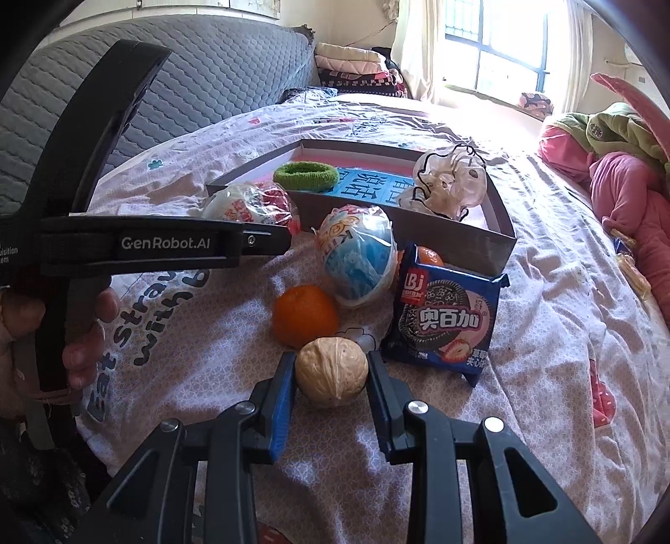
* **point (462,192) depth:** 189 mm
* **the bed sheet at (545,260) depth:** 202 mm
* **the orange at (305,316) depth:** 140 mm
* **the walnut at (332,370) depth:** 100 mm
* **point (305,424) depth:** 110 mm
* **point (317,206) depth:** 204 mm
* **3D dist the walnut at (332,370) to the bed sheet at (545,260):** 256 mm
